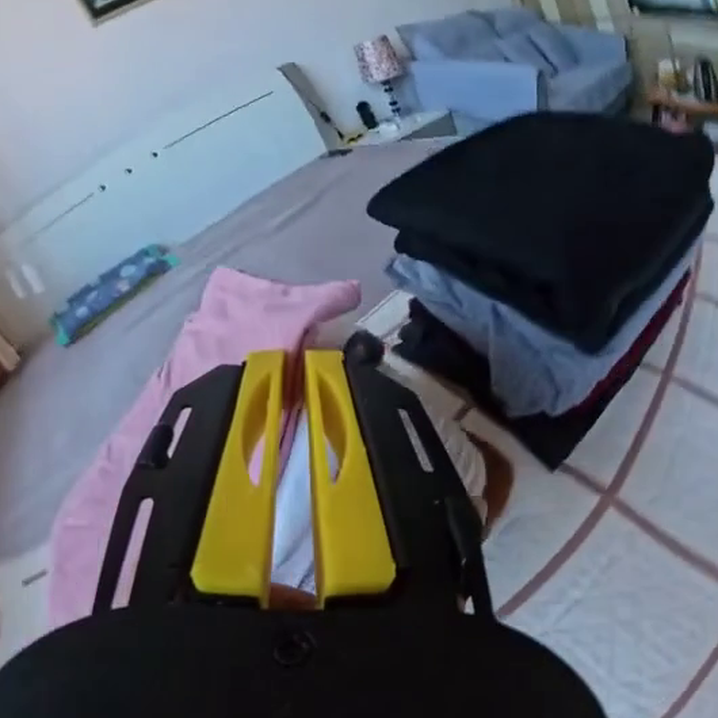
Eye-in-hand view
Pixel (x=44, y=54) is at a depth of 97.1 centimetres.
Pixel (x=165, y=290) sits 113.9 centimetres from the camera.
Along the camera's viewing axis, pixel (x=268, y=226) is 126.4 centimetres out.
Measured from the camera, the farther of pixel (x=161, y=137) and pixel (x=34, y=489) is pixel (x=161, y=137).
